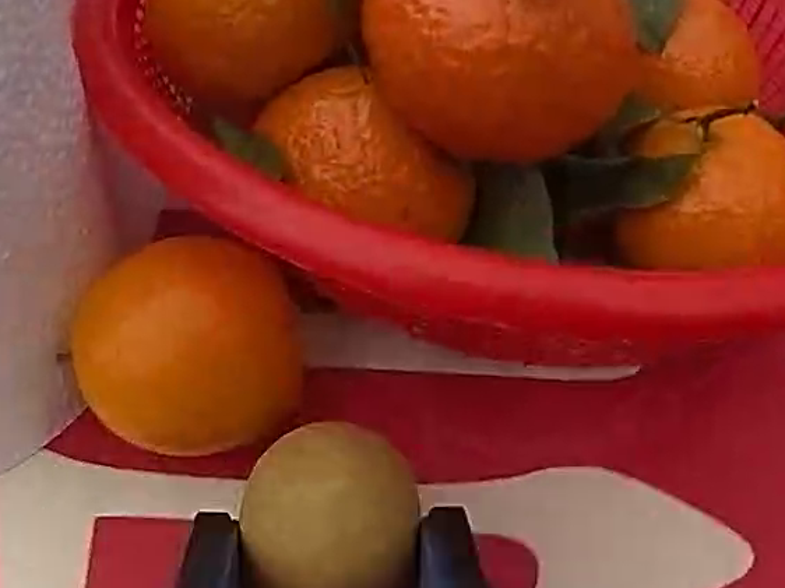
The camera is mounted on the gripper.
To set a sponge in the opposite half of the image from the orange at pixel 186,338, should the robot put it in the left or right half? right
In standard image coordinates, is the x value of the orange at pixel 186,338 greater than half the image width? no
